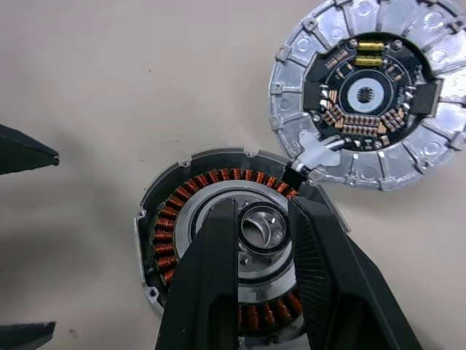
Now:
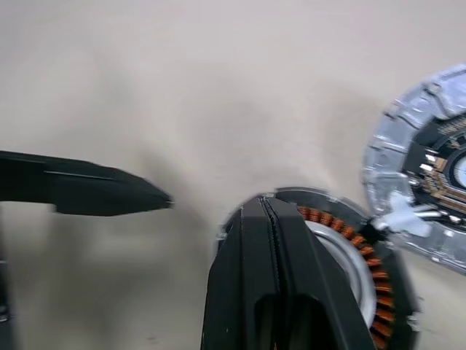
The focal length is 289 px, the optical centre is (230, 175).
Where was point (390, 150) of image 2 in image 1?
[288, 93]
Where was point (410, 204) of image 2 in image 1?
[317, 139]
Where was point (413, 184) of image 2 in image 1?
[315, 120]
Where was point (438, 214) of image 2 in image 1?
[343, 141]
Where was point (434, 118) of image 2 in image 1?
[317, 54]
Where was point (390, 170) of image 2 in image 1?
[293, 112]
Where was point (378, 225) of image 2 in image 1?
[297, 167]
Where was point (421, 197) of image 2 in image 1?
[326, 131]
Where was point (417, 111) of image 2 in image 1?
[301, 51]
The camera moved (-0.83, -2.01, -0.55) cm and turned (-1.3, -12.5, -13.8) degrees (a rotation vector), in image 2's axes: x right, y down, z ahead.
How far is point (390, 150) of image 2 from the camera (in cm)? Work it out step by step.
In image 1: (288, 93)
Lens distortion: small
Corrected for the turn = (288, 93) rotated by (1.3, 12.5, 13.8) degrees = (379, 105)
Disparity in y = 105 - 150 = -45 px
Pixels from centre = 105 - 175 = -70 px
Depth = (focal length * move down - pixels from centre * move ahead) / disparity = (289 * (-2.01) - (-70) * (-0.55)) / (-45) = (-580.89 - 38.5) / (-45) = -619.39 / (-45) = 13.8 cm
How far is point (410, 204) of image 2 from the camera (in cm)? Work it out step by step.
In image 1: (317, 139)
Lens distortion: small
Corrected for the turn = (317, 139) rotated by (1.3, 12.5, 13.8) degrees = (399, 161)
Disparity in y = 161 - 204 = -43 px
Pixels from centre = 161 - 175 = -14 px
Depth = (focal length * move down - pixels from centre * move ahead) / disparity = (289 * (-2.01) - (-14) * (-0.55)) / (-43) = (-580.89 - 7.7) / (-43) = -588.59 / (-43) = 13.7 cm
